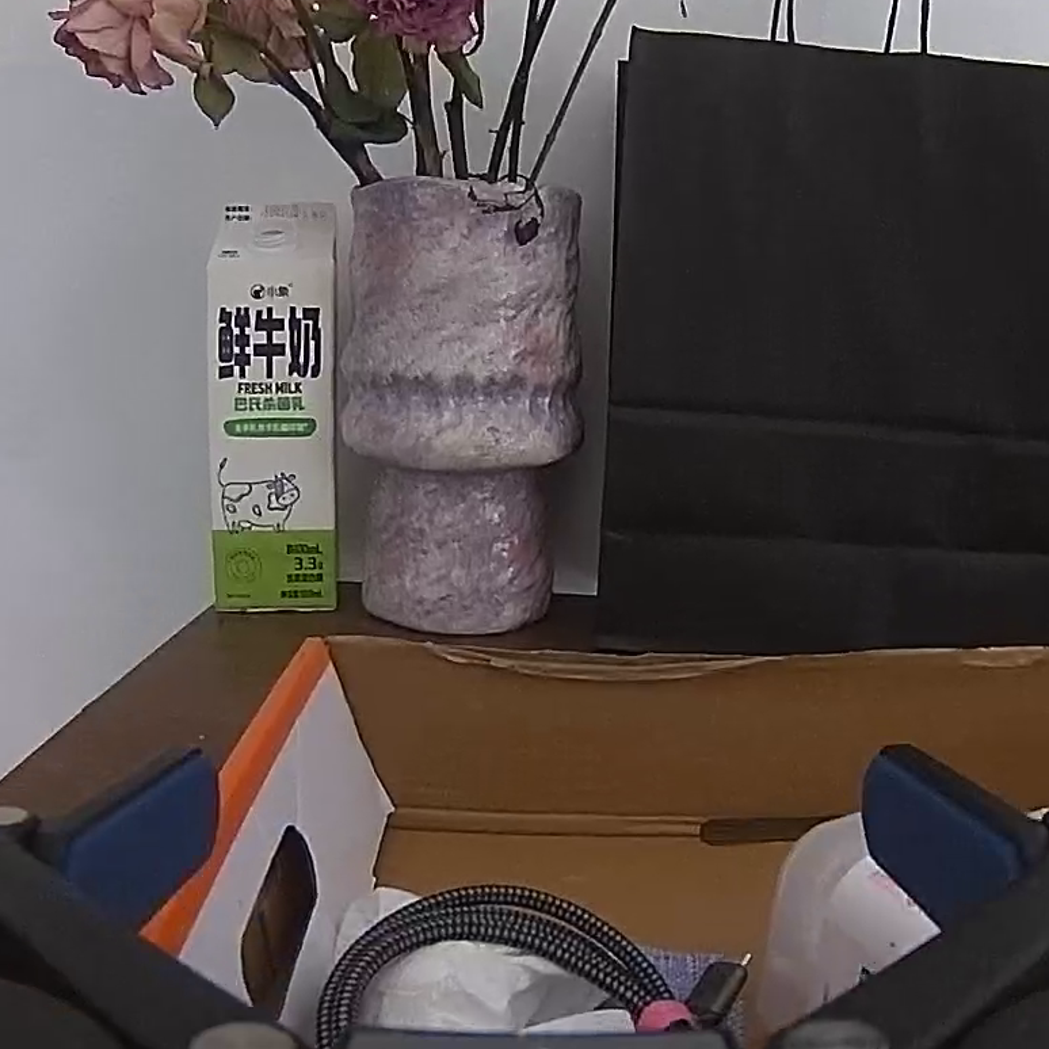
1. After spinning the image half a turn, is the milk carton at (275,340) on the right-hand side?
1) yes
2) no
1
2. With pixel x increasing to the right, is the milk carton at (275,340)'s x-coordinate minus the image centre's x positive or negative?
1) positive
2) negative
2
